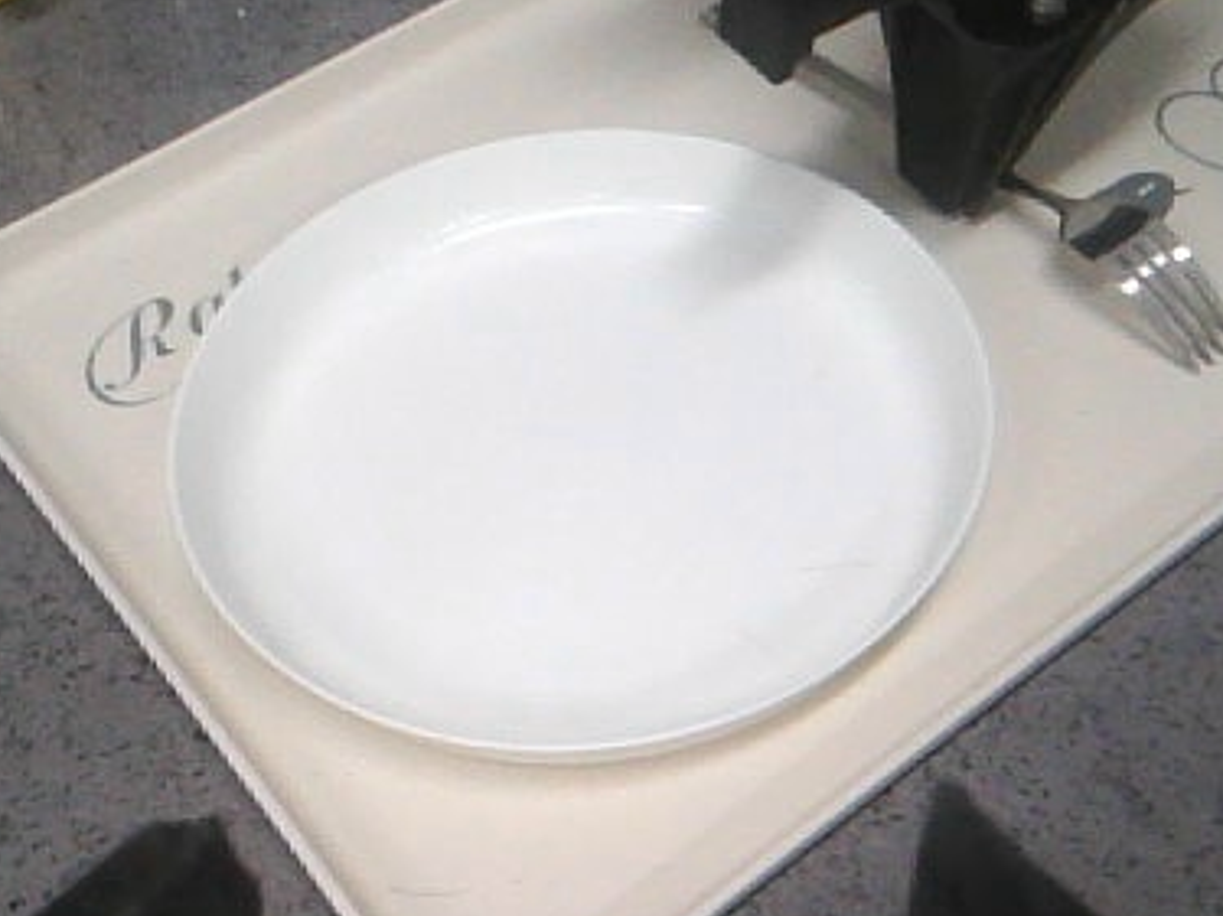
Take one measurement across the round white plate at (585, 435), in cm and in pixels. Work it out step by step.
Actual span ≈ 18.3 cm
Opposite edges: (174, 444), (989, 444)
Span in pixels = 989 - 174 = 815 px
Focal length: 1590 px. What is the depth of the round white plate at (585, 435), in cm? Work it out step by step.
Distance = focal length · actual span / span in pixels = 1590 · 18.3 / 815 = 35.7 cm
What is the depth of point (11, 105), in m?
0.48
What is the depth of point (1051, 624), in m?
0.34
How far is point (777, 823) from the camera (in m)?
0.32
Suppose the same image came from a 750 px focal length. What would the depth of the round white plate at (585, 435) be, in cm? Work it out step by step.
Distance = focal length · actual span / span in pixels = 750 · 18.3 / 815 = 16.8 cm
